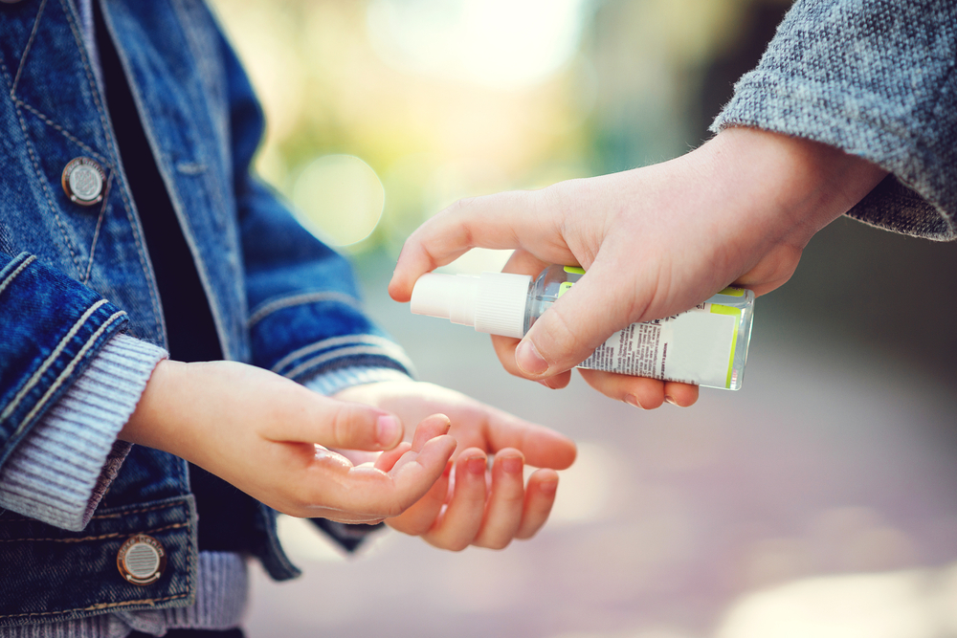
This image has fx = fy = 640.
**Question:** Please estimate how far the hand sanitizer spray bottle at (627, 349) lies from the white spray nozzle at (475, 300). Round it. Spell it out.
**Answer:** six centimetres

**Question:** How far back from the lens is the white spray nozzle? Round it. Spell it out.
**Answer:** twenty-four centimetres

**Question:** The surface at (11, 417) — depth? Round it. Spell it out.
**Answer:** sixteen centimetres

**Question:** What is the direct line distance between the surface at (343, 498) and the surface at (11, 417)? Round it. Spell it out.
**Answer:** nine centimetres

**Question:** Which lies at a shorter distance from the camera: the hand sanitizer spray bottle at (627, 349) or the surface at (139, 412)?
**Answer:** the surface at (139, 412)

